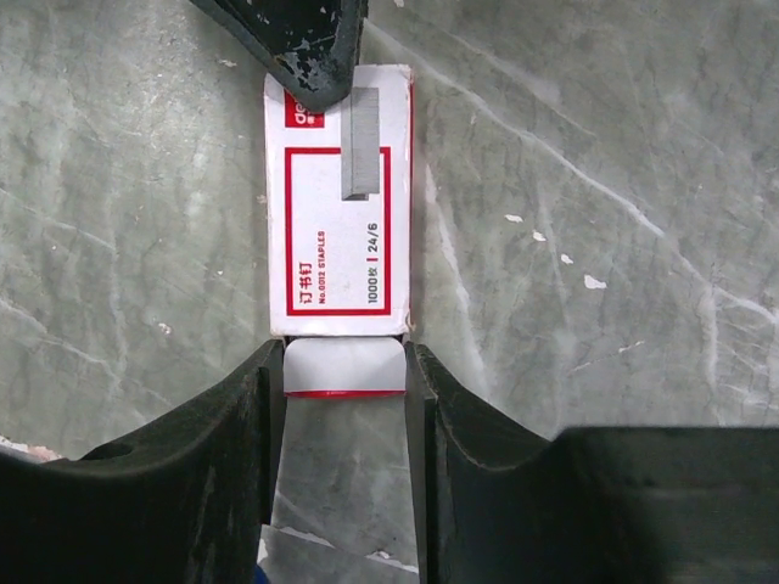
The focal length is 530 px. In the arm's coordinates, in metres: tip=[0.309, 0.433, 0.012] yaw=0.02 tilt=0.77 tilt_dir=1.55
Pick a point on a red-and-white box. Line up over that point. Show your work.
Red-and-white box: at (338, 236)
Where the gripper would land: (348, 355)
Gap right in the image ≈ -0.001 m
Gap up in the image ≈ 0.034 m
Image right, in the arm's axes = (cos(yaw), sin(yaw)) = (cos(0.02), sin(0.02)) = (1.000, 0.020)
Image up, in the arm's axes = (-sin(yaw), cos(yaw)) = (-0.020, 1.000)
Move = gap right × image right + gap up × image up = -0.001 × (1.000, 0.020) + 0.034 × (-0.020, 1.000) = (-0.002, 0.034) m
New position = tip + move = (0.309, 0.433) + (-0.002, 0.034) = (0.307, 0.467) m
Distance to move = √((-0.002)² + 0.034²) = 0.034 m
Already lined up (within 0.02 m)? 0.034 ≥ 0.02, so no
